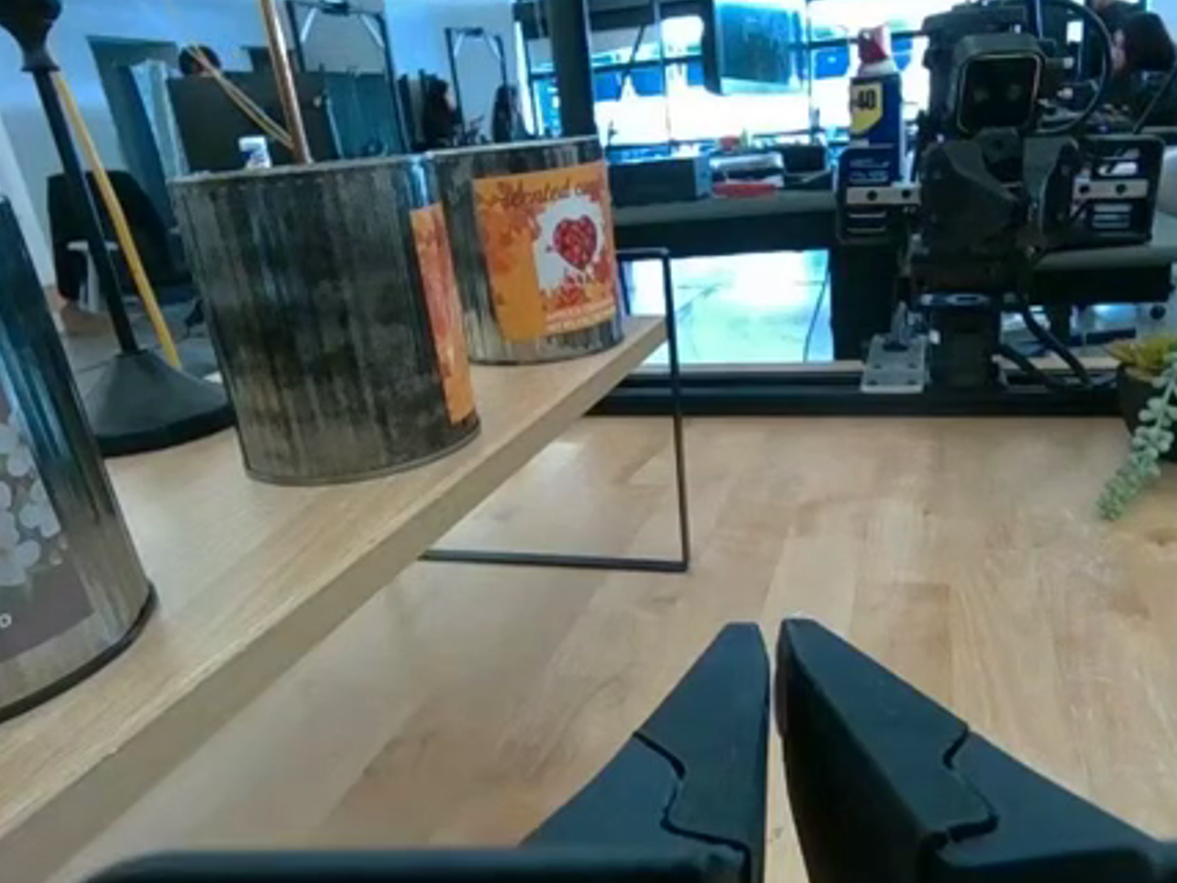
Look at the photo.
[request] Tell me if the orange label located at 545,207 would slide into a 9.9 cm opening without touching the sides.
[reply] Yes
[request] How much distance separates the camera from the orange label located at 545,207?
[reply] 36.0 cm from the camera.
